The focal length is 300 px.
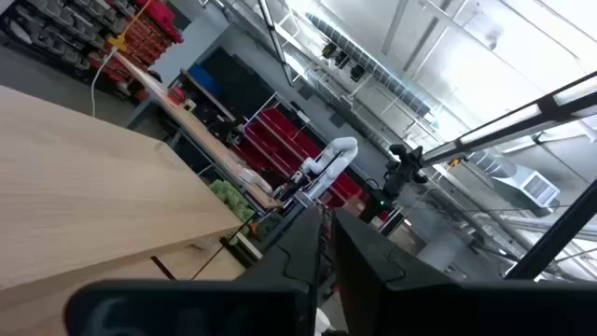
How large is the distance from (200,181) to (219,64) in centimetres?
430.1

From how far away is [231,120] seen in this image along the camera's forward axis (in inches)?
127.78

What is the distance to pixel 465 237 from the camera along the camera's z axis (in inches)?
170.17

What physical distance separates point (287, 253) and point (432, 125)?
12.983ft

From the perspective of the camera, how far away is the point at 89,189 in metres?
0.235

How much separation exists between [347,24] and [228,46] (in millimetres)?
1900

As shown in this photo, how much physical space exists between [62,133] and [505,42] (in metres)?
2.873

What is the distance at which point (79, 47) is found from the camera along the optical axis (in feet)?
11.365

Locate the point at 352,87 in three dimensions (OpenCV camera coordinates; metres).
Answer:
(0.710, -1.145, 4.145)

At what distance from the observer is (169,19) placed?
3966 mm

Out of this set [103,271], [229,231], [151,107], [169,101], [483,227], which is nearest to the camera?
[103,271]

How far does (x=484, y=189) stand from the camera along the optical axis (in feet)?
12.796

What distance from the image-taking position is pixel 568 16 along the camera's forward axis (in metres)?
1.810

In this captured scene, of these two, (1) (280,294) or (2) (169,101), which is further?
(2) (169,101)

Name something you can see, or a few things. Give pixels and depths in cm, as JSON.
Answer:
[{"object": "light-wood shelf", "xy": [93, 205], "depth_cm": 22.3}]

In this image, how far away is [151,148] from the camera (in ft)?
1.417

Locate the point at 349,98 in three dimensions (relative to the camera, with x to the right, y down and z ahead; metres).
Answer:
(0.681, -1.005, 4.205)

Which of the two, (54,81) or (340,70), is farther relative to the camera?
(340,70)
